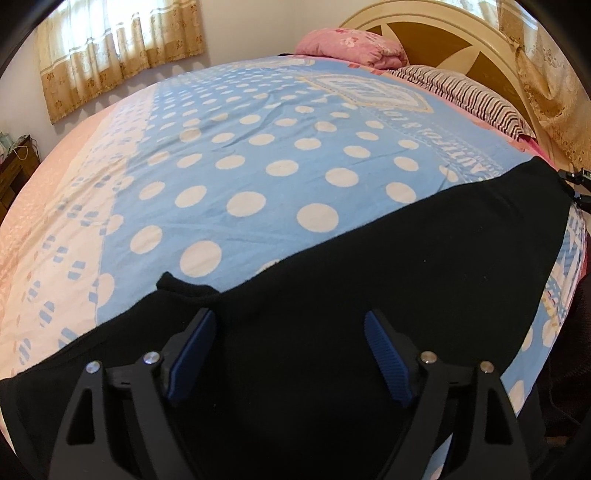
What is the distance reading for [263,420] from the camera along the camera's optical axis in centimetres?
8.5

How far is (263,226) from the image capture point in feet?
0.532

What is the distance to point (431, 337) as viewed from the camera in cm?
10.3

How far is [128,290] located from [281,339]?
0.115m

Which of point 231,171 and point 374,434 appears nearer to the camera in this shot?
point 374,434

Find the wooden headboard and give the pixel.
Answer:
[443,37]

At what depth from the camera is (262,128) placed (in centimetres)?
26.4

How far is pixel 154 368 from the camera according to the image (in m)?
0.062

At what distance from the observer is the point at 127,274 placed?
0.138 meters

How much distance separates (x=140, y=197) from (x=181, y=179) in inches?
1.88

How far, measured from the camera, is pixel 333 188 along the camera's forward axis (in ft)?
0.611

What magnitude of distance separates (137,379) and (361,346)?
0.101 meters

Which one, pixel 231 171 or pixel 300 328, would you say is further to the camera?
pixel 231 171

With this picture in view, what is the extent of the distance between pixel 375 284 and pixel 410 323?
0.032 m

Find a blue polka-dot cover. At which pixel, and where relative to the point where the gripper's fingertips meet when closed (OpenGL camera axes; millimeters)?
(240, 155), offset (-51, 138, -93)

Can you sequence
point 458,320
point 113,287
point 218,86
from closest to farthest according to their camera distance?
point 458,320, point 113,287, point 218,86

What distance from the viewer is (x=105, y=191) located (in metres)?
0.206

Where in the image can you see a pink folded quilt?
(351,46)

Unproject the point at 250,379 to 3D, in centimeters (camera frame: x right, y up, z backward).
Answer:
(-1.9, -6.2, -9.7)

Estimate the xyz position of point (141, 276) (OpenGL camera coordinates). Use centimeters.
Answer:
(-10.6, -1.7, -13.8)
